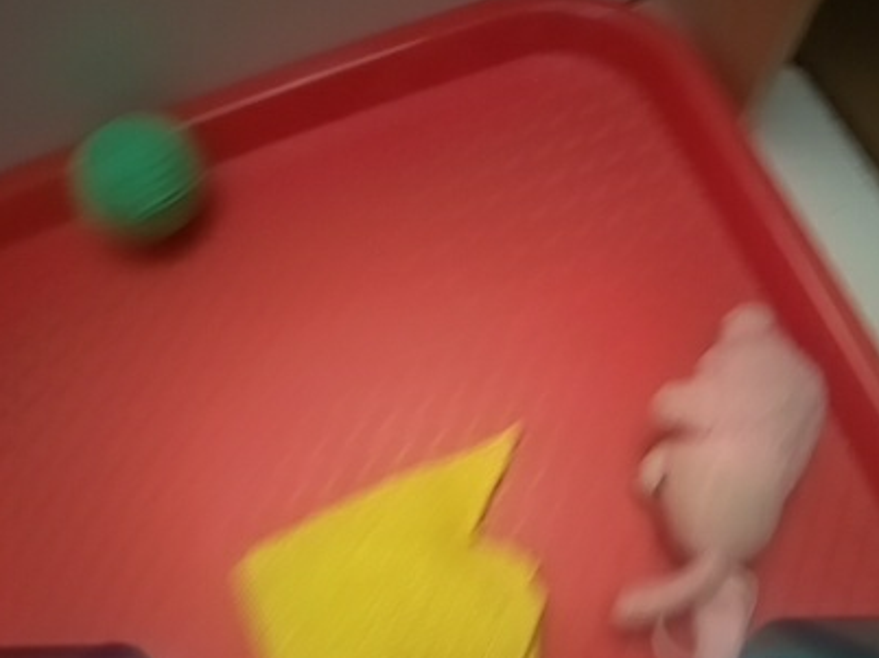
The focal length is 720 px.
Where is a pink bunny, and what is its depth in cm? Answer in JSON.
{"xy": [742, 423], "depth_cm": 19.6}
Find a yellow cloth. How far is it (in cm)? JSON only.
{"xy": [392, 619], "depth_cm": 20.0}
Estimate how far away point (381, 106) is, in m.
0.269
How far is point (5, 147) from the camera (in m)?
0.247
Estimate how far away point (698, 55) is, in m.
0.256
